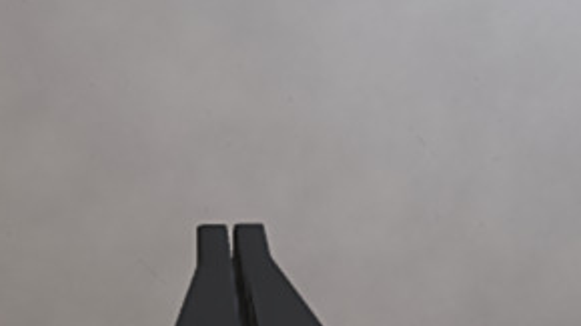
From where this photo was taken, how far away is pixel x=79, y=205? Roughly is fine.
~15 inches

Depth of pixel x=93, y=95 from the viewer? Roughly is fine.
~14 inches

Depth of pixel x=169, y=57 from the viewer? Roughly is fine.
~15 inches

